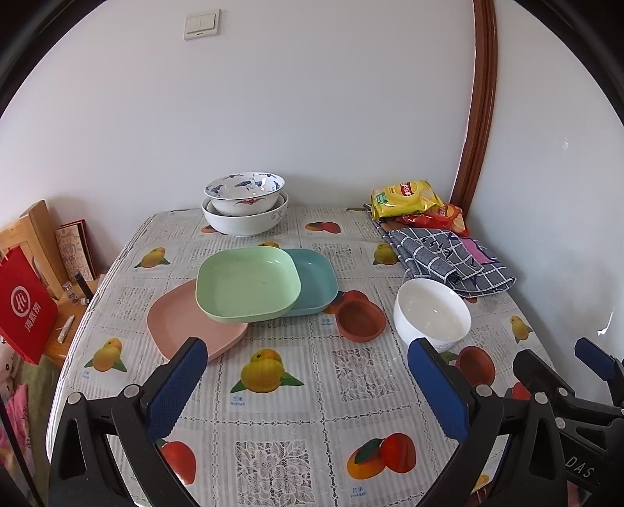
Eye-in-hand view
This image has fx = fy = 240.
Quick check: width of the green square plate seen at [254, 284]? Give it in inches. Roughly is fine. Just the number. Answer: 6
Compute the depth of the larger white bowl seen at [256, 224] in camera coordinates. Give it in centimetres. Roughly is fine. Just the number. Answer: 46
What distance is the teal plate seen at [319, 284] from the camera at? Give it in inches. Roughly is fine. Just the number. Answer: 16
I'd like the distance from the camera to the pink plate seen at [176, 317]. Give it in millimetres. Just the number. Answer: 321
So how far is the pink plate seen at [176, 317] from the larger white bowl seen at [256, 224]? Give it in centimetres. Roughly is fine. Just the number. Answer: 24
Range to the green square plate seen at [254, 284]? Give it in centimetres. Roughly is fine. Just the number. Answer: 35
